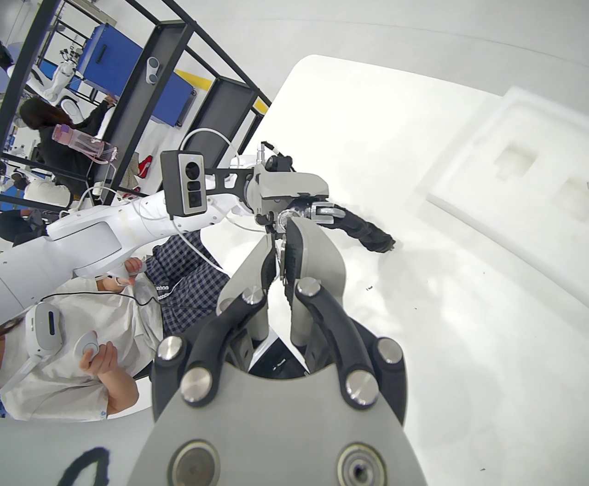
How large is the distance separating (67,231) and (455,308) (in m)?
0.625

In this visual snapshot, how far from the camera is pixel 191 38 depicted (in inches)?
90.26

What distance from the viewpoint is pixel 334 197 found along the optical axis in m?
0.462

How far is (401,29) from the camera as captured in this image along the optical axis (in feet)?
3.461

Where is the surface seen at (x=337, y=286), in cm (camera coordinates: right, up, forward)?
(2.2, -2.4, 9.9)

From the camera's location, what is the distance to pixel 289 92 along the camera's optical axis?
575 mm

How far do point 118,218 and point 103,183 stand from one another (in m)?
0.740

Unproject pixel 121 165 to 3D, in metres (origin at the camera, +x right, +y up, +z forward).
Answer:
(-0.640, 0.261, 0.826)

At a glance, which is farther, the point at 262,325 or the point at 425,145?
the point at 425,145

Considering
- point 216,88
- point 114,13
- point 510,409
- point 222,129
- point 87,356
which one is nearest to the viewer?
point 510,409

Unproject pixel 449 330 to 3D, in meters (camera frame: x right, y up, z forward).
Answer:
(0.253, -0.151, 0.325)

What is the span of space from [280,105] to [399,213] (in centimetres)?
42.9

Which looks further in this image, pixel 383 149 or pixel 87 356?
pixel 87 356

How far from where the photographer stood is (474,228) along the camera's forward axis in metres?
0.328

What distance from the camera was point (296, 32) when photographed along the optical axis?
1.458 m

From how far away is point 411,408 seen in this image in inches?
13.07

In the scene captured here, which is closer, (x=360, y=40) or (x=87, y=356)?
(x=87, y=356)

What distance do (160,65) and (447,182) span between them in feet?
3.413

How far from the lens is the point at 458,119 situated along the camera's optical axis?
35.7 centimetres

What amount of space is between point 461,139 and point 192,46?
2.948m

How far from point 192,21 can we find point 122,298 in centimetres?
93.8

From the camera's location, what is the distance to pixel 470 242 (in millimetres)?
328

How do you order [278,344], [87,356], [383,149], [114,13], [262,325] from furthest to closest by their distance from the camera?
[114,13], [278,344], [87,356], [383,149], [262,325]
